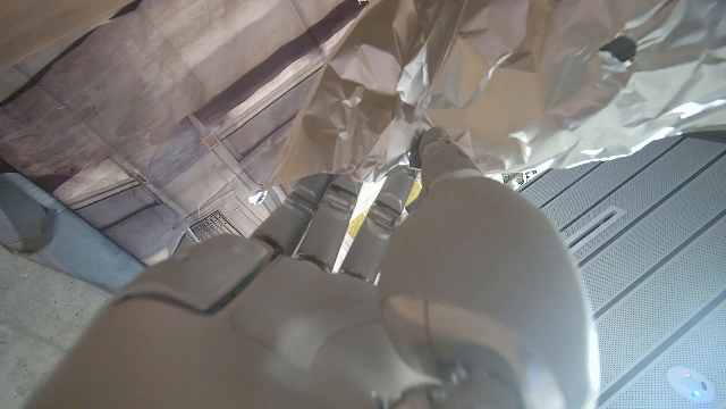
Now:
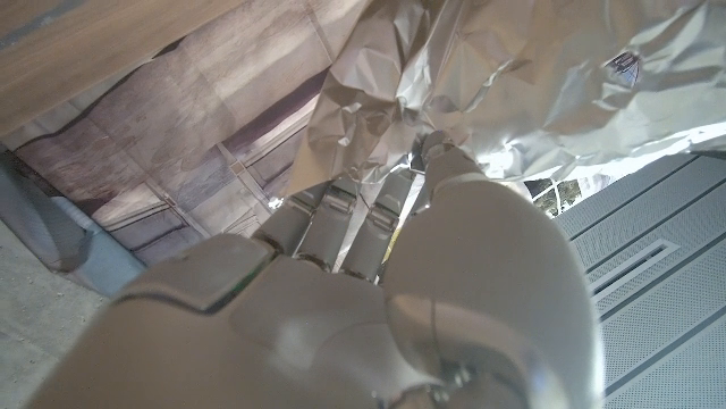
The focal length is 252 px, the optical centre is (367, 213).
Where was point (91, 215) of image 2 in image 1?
[52, 192]
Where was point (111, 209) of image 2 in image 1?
[75, 186]
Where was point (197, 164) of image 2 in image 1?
[168, 137]
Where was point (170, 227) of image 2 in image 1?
[142, 205]
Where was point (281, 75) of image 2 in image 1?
[253, 42]
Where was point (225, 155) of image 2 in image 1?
[197, 127]
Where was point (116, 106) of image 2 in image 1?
[71, 72]
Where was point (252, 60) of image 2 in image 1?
[221, 25]
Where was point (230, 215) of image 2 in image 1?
[206, 190]
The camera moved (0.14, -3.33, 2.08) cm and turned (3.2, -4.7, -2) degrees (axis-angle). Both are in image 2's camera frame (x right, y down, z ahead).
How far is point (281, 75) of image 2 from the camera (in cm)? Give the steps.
Match in image 1: (253, 42)
Lens distortion: small, but non-square pixels can throw off triangulation
Depth by eye ≈ 52.7 cm
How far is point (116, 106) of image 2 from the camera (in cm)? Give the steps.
Match in image 1: (71, 72)
Lens distortion: small, but non-square pixels can throw off triangulation
Depth by eye ≈ 48.8 cm
